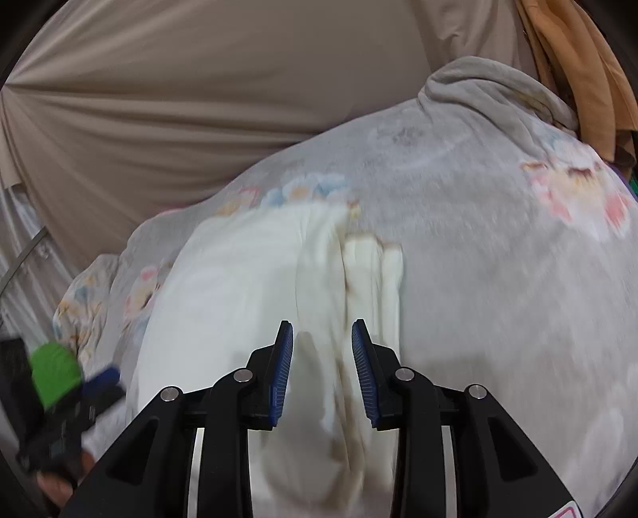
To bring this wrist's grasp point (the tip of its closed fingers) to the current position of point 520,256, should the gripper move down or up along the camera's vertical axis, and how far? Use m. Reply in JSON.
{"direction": "up", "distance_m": 0.044}

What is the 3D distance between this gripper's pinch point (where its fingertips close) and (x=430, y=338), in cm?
11.2

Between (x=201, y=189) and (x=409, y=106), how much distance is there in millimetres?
578

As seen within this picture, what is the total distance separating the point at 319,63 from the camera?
1.316 ft

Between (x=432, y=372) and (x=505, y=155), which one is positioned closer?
(x=432, y=372)

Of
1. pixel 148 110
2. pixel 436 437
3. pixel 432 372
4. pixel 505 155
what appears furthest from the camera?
pixel 148 110

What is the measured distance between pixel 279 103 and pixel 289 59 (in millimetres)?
112

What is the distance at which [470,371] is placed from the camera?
0.497 feet

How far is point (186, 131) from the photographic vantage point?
47.2cm

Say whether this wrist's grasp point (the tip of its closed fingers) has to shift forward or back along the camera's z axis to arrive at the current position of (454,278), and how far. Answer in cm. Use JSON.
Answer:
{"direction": "forward", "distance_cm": 8.3}

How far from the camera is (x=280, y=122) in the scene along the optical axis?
20.18 inches

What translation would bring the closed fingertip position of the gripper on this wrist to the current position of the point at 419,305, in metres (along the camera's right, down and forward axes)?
(0.090, 0.002, 0.084)

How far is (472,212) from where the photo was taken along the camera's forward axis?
0.247 metres

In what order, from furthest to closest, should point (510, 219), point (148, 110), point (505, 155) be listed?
point (148, 110) > point (505, 155) > point (510, 219)

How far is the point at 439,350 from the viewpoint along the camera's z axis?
0.177 m

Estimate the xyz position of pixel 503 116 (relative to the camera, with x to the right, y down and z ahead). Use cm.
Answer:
(31.7, -25.6, 27.9)

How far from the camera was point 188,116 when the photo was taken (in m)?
0.440

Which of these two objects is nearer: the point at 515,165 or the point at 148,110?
the point at 515,165

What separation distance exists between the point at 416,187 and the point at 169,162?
1.966ft

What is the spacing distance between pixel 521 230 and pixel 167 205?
0.827 m

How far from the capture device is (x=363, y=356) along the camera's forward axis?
0.299ft

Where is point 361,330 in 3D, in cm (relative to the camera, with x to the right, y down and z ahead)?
(1.8, 3.0, 10.5)

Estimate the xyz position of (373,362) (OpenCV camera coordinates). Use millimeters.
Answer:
(20, 37, 84)

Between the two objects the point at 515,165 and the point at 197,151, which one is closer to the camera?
the point at 515,165

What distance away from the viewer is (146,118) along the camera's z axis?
0.408 meters

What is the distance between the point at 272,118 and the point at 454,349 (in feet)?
1.880

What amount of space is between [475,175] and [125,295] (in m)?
0.878
